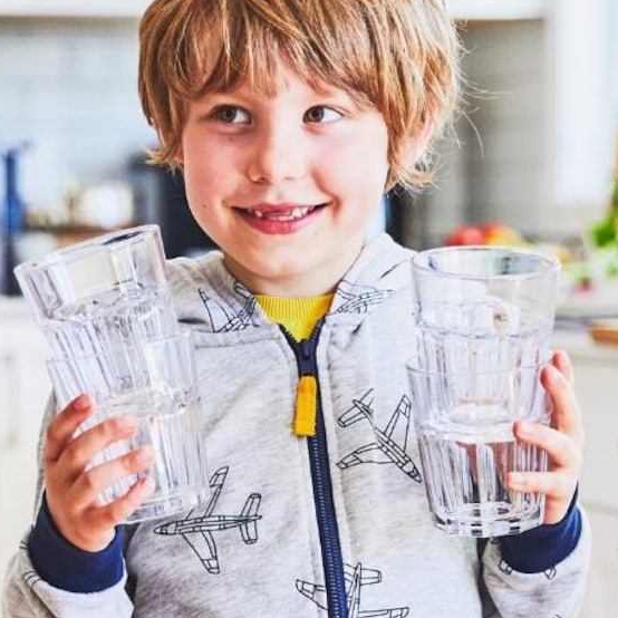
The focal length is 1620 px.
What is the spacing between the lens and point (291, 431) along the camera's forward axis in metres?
1.09

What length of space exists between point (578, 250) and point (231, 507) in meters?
2.22

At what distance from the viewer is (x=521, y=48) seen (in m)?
3.45

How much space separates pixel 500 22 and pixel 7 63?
1.06 meters

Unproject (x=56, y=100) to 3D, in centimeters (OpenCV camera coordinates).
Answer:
(-54, -45, 349)

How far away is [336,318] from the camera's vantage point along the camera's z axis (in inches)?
44.4

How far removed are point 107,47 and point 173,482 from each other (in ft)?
8.62

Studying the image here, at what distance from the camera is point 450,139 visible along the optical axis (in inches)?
139

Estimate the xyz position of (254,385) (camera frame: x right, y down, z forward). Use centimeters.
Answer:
(-4, 5, 111)

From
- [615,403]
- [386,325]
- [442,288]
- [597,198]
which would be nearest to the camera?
[442,288]

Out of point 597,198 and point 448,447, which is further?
point 597,198

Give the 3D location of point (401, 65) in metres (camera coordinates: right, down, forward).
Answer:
(0.06, -0.16, 1.09)

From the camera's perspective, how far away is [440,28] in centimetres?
113

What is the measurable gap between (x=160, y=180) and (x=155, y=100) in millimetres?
2289

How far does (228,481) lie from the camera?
1077 millimetres

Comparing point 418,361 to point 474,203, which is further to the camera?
point 474,203

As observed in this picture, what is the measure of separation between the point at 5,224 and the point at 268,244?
2349mm

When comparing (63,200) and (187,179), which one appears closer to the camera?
(187,179)

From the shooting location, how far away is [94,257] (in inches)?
37.4

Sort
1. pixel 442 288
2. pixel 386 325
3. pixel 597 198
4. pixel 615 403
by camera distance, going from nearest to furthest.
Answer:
pixel 442 288 → pixel 386 325 → pixel 615 403 → pixel 597 198

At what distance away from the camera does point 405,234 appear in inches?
141

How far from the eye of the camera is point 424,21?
1.11 metres

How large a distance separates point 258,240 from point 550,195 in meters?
2.33
